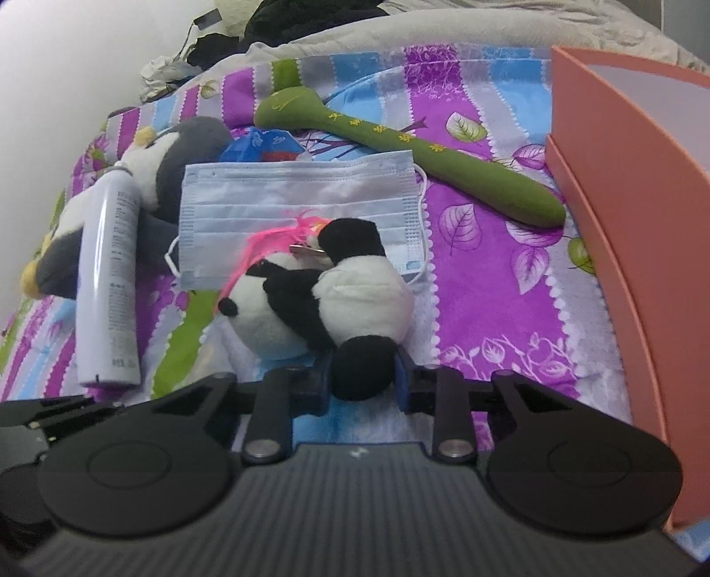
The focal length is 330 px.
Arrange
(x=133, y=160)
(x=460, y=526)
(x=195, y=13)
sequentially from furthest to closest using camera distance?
(x=195, y=13)
(x=133, y=160)
(x=460, y=526)

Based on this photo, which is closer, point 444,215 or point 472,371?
point 472,371

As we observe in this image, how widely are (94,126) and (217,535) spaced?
171.7 cm

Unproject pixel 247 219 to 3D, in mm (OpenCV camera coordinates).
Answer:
(-81, -38, 226)

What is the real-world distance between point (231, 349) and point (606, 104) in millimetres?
289

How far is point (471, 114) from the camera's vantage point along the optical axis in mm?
332

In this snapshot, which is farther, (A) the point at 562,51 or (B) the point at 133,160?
(B) the point at 133,160

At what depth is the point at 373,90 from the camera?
414mm

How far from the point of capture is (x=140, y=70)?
124.0 centimetres

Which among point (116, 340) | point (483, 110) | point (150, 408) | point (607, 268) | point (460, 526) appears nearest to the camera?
point (460, 526)

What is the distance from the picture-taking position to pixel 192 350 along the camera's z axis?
0.229 m

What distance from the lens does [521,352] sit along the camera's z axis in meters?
0.165

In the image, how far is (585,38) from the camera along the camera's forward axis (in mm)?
342

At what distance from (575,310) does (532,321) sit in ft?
0.098

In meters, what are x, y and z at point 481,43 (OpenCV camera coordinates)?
(0.183, -0.346, 0.383)

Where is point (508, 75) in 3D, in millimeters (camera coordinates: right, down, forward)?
(207, -276, 366)

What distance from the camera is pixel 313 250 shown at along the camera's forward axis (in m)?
0.200

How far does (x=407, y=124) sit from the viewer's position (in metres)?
0.349

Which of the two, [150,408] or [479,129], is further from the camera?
[479,129]

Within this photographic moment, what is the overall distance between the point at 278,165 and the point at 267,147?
0.077 meters

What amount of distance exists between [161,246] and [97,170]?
583 millimetres

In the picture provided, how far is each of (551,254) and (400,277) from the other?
0.114 metres

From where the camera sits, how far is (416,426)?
0.152 metres
